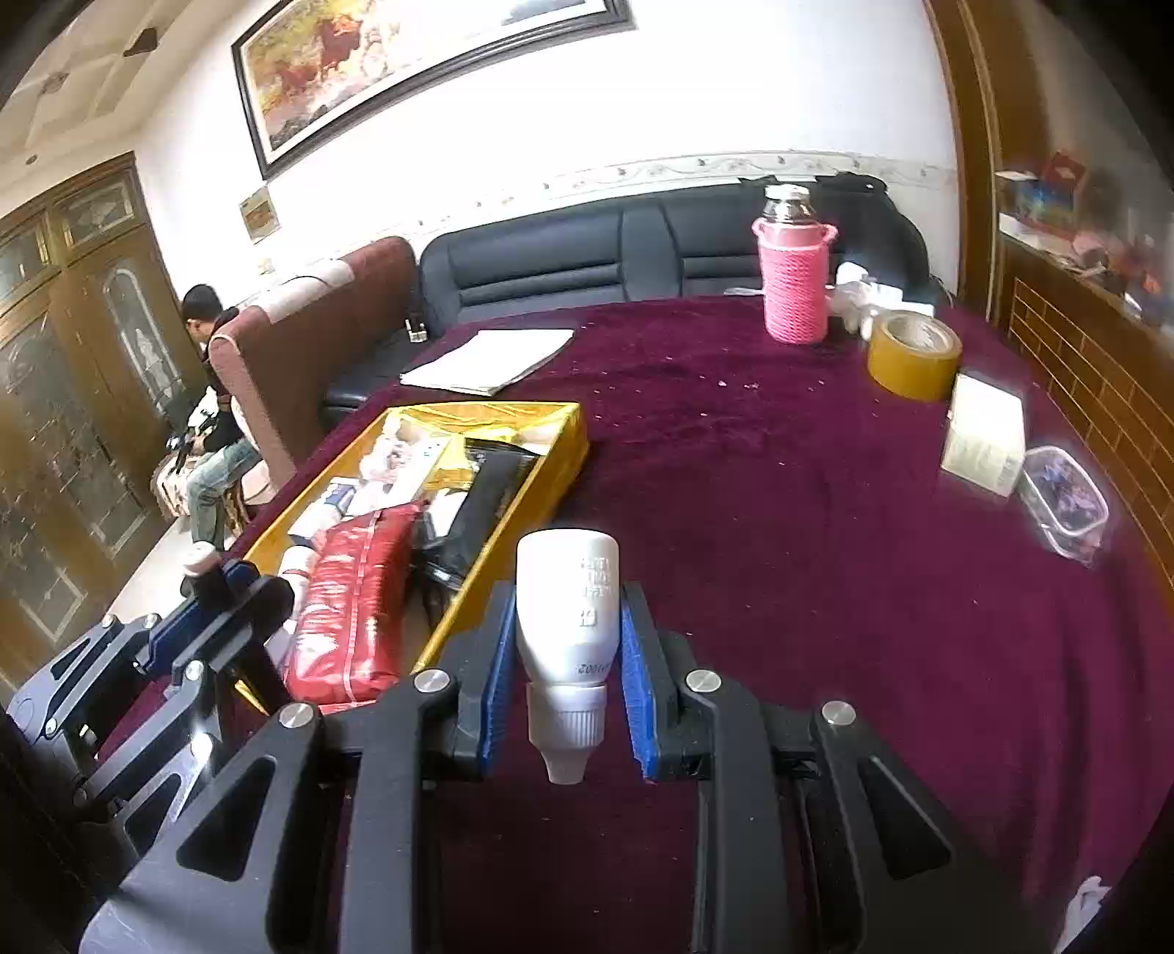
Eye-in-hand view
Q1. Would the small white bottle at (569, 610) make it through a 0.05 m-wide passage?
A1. yep

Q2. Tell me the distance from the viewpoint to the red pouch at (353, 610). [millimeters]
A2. Roughly 225 mm from the viewpoint.

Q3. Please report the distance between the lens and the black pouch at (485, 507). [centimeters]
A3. About 29.0 cm.

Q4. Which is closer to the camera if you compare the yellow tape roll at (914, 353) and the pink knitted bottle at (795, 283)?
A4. That's the yellow tape roll.

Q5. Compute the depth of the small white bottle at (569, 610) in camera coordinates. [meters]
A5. About 0.097 m.

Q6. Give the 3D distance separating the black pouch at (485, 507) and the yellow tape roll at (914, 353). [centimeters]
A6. Straight line: 39.6 cm.

